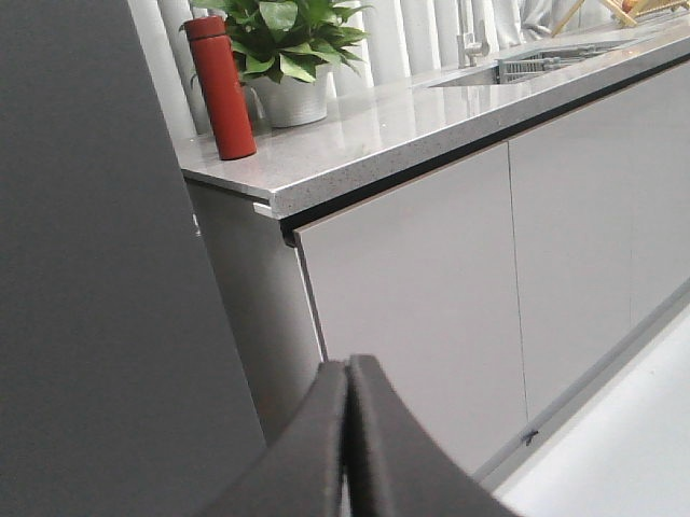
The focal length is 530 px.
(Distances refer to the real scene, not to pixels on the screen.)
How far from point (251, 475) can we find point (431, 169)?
899mm

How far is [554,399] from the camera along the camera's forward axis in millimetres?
1281

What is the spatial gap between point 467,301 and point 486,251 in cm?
10.8

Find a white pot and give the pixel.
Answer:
(289, 99)

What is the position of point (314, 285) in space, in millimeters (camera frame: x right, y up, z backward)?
(-54, -59, -807)

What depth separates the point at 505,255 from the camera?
43.80 inches

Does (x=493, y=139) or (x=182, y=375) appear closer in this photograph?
(x=182, y=375)

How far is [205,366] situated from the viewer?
617 millimetres

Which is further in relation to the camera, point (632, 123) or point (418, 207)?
point (632, 123)

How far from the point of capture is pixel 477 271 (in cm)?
105.5

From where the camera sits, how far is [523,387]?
1.275 meters

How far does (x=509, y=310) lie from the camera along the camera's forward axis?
1.170 metres

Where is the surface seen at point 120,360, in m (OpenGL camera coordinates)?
(-0.237, -0.117, -0.550)

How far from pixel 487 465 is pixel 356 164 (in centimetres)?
77.0

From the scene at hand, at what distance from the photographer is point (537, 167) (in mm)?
1108

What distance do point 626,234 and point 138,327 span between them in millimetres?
1337

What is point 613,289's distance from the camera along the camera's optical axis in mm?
1461

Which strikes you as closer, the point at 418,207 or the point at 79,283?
the point at 79,283
